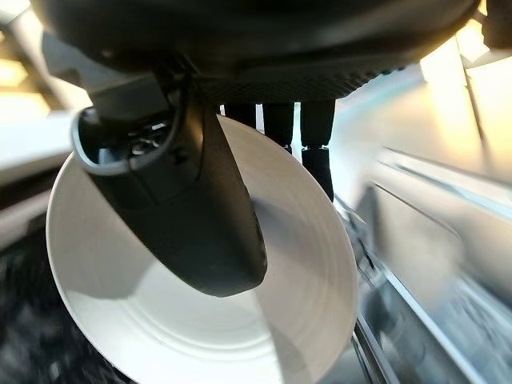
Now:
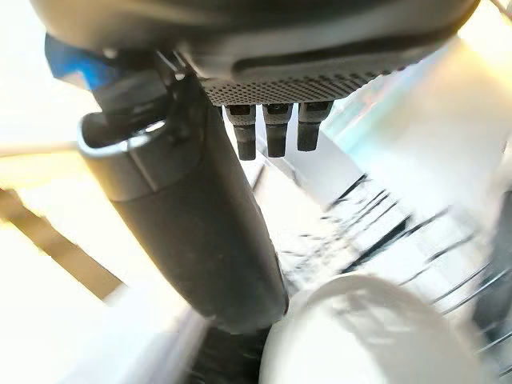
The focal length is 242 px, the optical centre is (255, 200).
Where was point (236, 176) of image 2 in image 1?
on the gripper
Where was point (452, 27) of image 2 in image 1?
on the gripper
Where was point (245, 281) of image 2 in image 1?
on the gripper
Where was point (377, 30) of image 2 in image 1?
on the gripper
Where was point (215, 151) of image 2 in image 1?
on the gripper
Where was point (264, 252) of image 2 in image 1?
on the gripper
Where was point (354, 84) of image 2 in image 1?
on the gripper
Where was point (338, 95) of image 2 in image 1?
on the gripper
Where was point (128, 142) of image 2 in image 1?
moved
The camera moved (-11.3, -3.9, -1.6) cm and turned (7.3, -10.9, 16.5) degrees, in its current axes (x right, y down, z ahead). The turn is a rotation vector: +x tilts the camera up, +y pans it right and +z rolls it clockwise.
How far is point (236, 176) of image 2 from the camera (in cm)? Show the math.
In image 1: it moves with the camera, so can't triangulate
Depth by eye: about 7.1 cm
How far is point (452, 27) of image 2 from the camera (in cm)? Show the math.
In image 1: it moves with the camera, so can't triangulate
Depth by eye: about 5.0 cm
